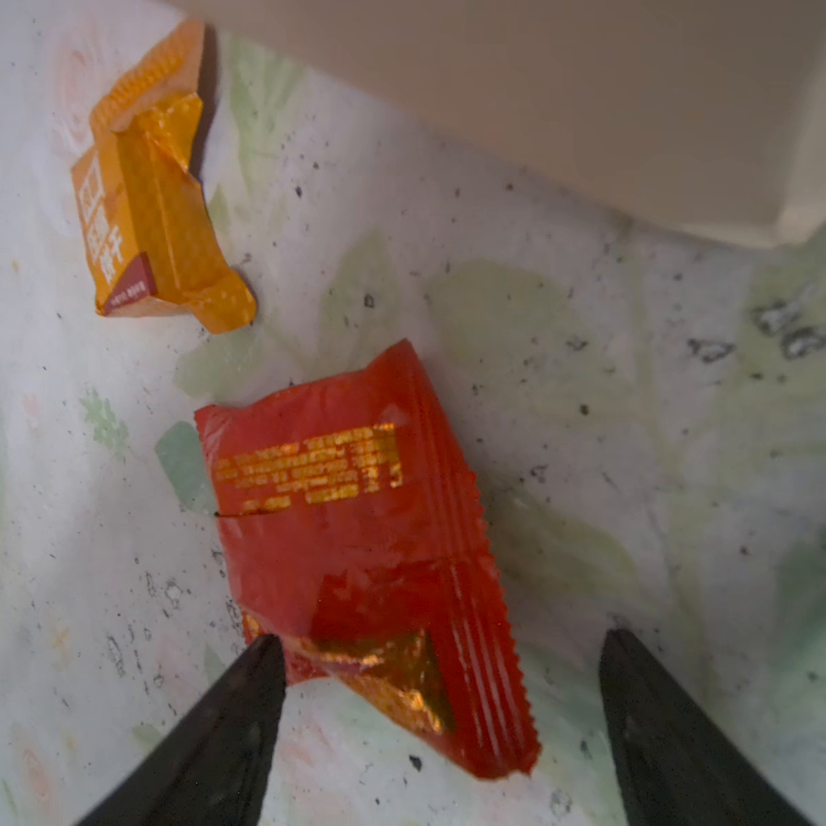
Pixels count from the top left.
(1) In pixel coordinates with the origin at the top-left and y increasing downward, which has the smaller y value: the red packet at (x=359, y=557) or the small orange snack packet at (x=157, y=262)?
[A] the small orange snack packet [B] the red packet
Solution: A
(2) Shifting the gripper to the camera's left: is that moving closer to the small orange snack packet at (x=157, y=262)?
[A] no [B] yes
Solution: B
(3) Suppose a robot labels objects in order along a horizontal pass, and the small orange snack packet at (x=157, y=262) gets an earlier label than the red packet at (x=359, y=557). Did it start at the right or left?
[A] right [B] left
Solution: B
